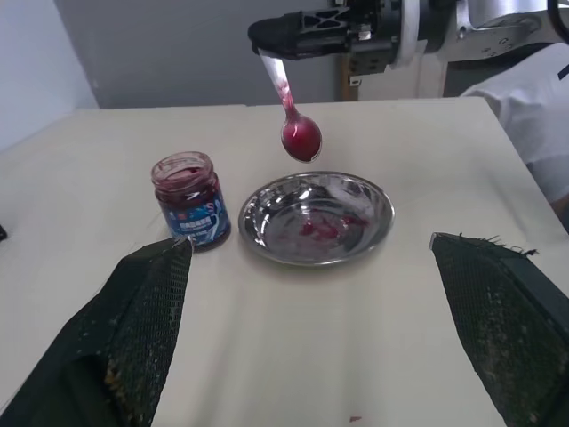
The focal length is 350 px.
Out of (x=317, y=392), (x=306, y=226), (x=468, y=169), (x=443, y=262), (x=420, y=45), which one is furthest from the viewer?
(x=468, y=169)

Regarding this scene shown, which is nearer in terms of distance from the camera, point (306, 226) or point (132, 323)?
point (132, 323)

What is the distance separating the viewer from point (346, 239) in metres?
0.311

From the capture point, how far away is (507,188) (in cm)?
36.2

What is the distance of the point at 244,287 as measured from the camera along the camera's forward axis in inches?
11.48

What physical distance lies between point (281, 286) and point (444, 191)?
0.205 metres

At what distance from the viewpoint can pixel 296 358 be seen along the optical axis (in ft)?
0.771

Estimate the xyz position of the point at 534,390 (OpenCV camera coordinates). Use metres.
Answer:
(0.045, 0.032, 0.062)

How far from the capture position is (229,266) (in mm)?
313

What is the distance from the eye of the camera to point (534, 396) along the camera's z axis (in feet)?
0.203

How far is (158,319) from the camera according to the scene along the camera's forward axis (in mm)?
74

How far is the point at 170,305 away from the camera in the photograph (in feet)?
0.269

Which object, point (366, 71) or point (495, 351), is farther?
point (366, 71)

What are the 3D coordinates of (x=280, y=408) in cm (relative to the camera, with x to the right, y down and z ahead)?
(-0.2, 11.7, 21.0)

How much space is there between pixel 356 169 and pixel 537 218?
187mm

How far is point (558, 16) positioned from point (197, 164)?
11.05 inches

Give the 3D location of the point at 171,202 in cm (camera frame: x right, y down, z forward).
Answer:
(-9.3, -1.0, 29.4)

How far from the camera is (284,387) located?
22.0 centimetres

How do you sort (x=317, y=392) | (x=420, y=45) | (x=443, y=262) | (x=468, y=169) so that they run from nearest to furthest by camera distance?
(x=443, y=262)
(x=317, y=392)
(x=420, y=45)
(x=468, y=169)

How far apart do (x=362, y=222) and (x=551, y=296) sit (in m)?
0.267

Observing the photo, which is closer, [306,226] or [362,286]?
[362,286]

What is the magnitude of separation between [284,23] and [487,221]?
9.77 inches

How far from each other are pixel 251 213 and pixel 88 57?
2.292ft
